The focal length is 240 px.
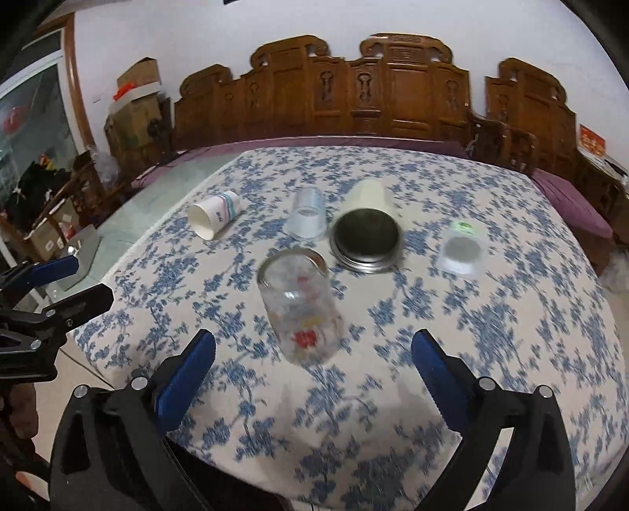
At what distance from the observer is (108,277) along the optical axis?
1.208 ft

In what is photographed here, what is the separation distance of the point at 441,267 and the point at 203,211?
0.38m

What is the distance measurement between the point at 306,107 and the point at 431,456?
154.4 centimetres

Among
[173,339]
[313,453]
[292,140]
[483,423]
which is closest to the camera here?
[483,423]

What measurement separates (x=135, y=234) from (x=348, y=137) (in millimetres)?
1104

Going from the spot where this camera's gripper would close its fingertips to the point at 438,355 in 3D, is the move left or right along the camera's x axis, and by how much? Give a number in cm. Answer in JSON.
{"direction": "right", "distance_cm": 5.2}

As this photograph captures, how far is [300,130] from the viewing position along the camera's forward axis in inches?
51.08

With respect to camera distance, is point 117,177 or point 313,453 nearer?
point 313,453

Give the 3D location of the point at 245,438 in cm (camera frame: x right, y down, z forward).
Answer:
(-6.2, 15.8, 17.3)

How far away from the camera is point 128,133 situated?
1260 mm

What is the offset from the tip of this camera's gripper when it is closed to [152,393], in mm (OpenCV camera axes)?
(-58, 9, -66)

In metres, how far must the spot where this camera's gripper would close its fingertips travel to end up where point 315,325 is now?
0.06

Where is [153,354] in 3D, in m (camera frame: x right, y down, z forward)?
(-0.201, 0.113, 0.243)

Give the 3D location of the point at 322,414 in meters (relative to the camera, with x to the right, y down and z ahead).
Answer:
(0.009, 0.134, 0.187)

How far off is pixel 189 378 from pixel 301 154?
0.71 m

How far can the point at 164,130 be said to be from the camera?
1405mm

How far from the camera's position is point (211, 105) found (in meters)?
1.37

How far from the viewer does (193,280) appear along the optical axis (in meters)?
0.33

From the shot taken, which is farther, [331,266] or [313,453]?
[331,266]

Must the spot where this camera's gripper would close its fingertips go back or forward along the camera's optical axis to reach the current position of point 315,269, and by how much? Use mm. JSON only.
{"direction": "forward", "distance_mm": 49}

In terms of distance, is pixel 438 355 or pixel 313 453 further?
pixel 313 453

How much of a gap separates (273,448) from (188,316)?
0.20 m

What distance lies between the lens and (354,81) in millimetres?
1051

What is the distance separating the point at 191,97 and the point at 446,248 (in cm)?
201.3

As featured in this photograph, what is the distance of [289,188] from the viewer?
512 mm

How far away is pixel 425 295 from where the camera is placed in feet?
0.88

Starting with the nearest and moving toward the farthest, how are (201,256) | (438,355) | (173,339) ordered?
(438,355)
(173,339)
(201,256)
